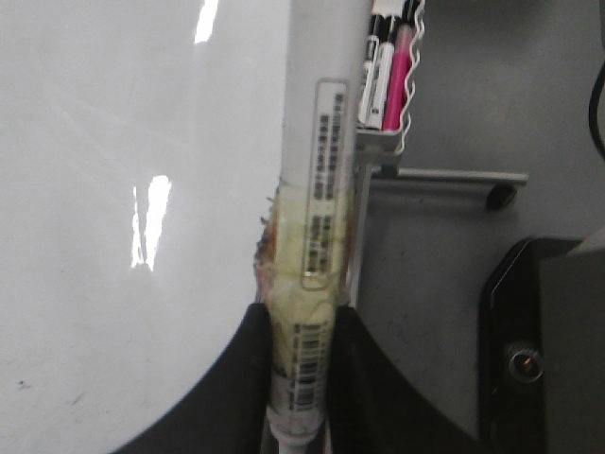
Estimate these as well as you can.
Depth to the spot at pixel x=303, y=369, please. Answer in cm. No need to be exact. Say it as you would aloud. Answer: eleven centimetres
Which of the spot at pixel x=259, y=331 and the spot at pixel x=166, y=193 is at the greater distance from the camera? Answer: the spot at pixel x=166, y=193
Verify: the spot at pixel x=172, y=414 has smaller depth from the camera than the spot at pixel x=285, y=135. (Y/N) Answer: Y
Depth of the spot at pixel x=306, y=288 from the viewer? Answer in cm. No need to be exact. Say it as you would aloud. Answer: ten centimetres
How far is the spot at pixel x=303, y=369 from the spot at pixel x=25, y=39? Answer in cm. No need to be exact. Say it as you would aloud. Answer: nineteen centimetres
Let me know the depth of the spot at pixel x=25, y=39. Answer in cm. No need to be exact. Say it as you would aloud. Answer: twenty-one centimetres
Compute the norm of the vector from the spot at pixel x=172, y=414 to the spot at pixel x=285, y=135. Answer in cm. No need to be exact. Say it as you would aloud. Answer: six centimetres
